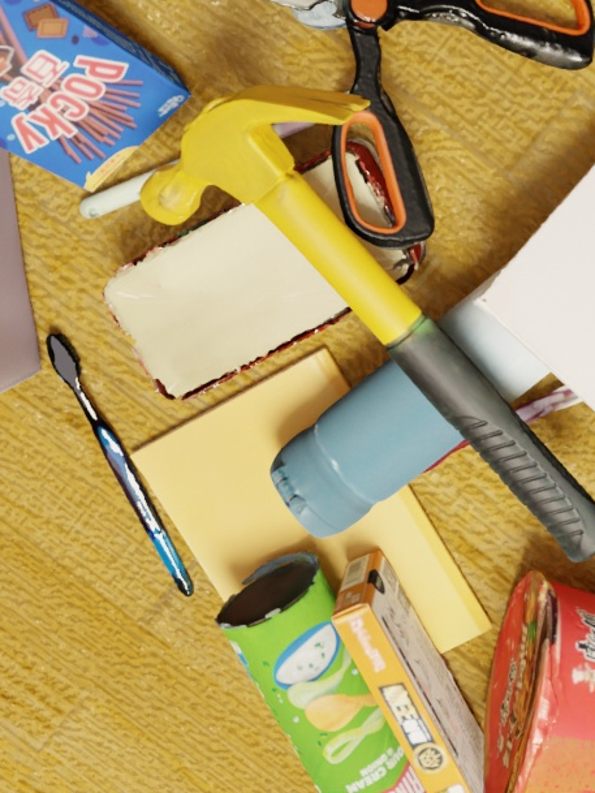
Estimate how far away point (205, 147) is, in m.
0.676
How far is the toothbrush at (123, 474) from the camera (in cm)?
74.5
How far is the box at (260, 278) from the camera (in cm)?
66.9
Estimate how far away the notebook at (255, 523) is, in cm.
74.1
